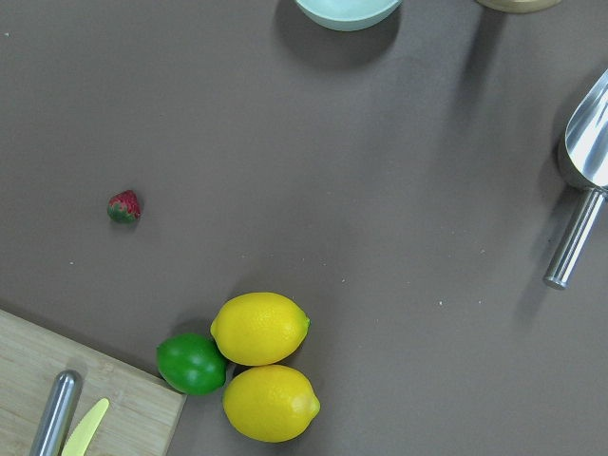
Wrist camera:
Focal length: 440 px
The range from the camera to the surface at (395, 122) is 455 mm.
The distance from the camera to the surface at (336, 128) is 462 mm.
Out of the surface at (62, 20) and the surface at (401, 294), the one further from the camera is the surface at (62, 20).
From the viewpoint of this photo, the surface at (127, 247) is 473 mm away.
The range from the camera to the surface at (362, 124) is 459 mm.
